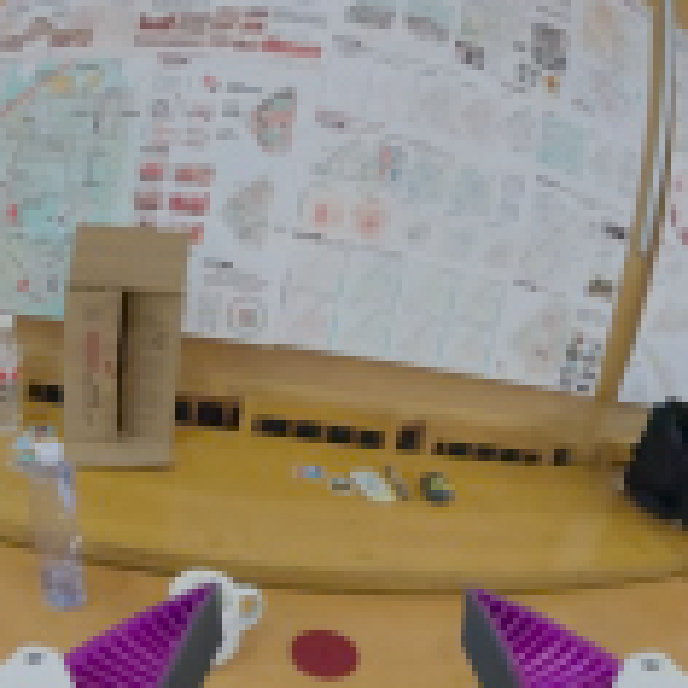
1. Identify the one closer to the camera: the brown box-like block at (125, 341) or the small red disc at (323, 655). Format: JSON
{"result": "small red disc"}
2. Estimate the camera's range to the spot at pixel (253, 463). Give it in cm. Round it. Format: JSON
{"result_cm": 95}
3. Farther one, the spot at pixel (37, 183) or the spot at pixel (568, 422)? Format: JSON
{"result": "spot at pixel (568, 422)"}
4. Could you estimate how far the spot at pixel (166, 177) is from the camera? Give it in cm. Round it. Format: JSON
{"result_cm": 98}
